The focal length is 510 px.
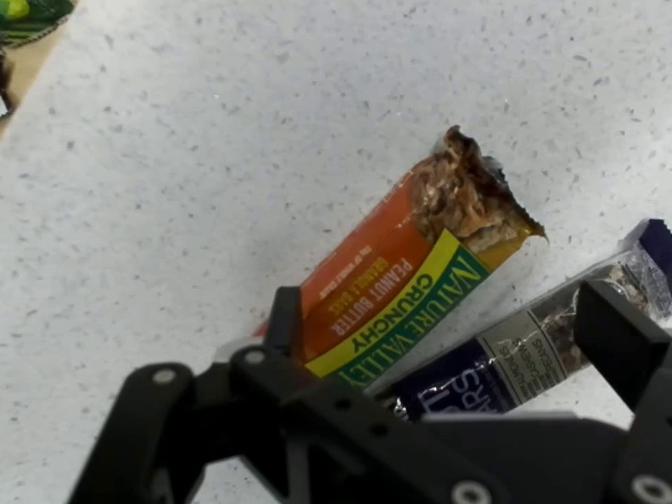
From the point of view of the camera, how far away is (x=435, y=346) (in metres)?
0.21

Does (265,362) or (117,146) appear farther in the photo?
(117,146)

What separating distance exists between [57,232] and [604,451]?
0.545 ft

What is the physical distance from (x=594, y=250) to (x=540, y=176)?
42 mm

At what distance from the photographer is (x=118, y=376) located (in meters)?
0.20

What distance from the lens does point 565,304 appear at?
20.0 centimetres

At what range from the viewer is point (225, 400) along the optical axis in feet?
0.36

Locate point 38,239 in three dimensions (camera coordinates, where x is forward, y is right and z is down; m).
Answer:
(0.171, -0.098, -0.004)

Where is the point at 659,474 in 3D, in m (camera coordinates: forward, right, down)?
(0.070, 0.045, 0.031)

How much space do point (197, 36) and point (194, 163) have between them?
0.128ft

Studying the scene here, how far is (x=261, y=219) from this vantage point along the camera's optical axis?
17.9cm

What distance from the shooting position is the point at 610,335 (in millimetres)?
138

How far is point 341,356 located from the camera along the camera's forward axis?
0.17 m

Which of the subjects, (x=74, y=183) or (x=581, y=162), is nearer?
(x=74, y=183)

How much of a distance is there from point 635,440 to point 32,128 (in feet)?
0.57

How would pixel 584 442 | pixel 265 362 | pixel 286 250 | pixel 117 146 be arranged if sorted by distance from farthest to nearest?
pixel 286 250
pixel 117 146
pixel 265 362
pixel 584 442

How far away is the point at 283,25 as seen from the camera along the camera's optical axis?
0.16 metres

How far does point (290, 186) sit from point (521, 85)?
3.41 inches

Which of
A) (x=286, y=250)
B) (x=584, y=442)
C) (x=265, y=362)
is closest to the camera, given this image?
(x=584, y=442)

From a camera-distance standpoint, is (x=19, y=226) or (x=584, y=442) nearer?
(x=584, y=442)

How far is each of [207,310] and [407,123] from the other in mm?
98

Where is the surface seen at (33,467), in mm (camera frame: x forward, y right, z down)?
(205, -119, 85)

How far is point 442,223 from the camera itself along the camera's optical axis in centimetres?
16.1
